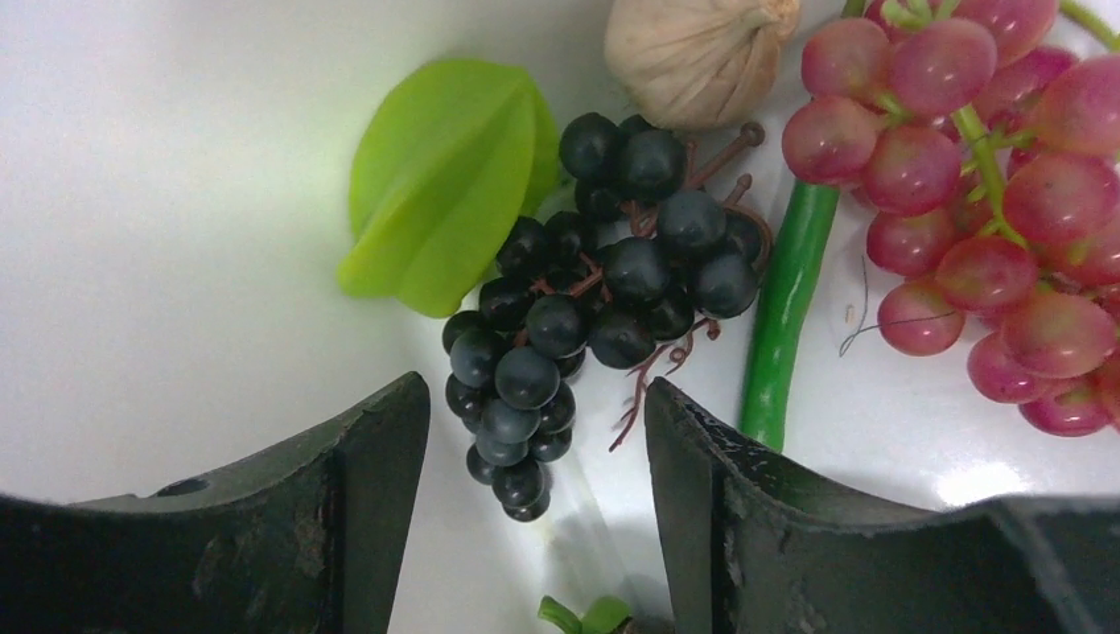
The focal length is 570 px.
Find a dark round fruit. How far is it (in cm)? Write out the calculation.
Position in the image: (519, 481)
Endpoints: (496, 494), (544, 476)
Apparent size = √((544 - 496)² + (494 - 476)²) = 51 px
Physical size ≈ 1.8 cm
Distance from the camera = focal length × physical size / apparent size = 570 × 1.8 / 51 = 20.1 cm
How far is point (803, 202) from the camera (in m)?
0.152
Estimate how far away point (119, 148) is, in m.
0.127
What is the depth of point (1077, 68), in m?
0.109
